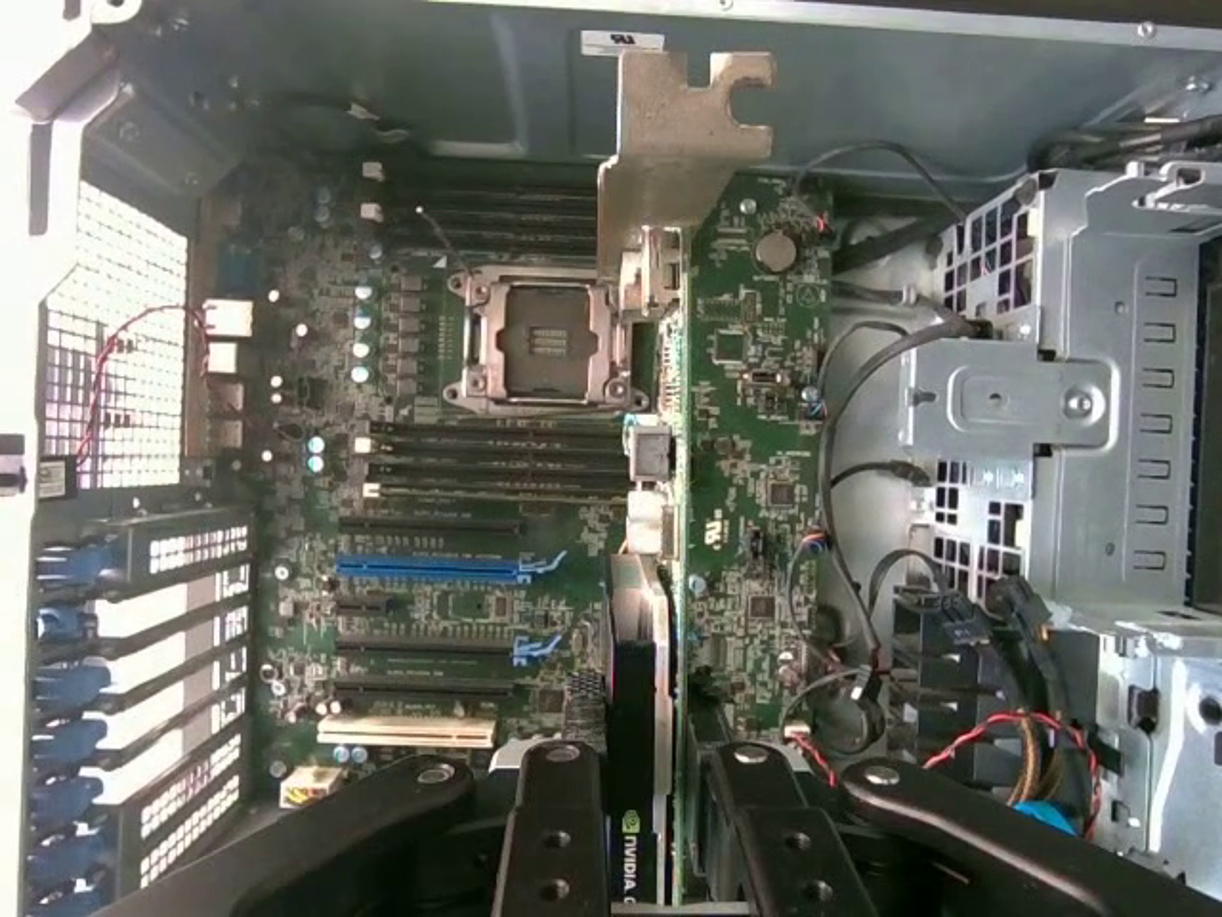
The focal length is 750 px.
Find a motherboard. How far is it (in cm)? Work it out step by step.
Pixel: (459, 574)
Opposite edges: (256, 484), (814, 484)
Apparent size = 814 - 256 = 558 px
Actual size ~ 28.3 cm
Depth = focal length * actual size / apparent size = 750 * 28.3 / 558 = 38.0 cm
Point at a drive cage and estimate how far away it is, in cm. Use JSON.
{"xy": [1072, 423], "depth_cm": 30.9}
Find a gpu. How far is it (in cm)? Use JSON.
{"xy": [646, 631], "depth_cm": 13.5}
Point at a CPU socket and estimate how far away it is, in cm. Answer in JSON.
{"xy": [543, 342], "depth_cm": 37.9}
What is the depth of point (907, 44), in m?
0.250
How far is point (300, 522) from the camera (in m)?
0.379
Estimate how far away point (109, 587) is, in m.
0.268
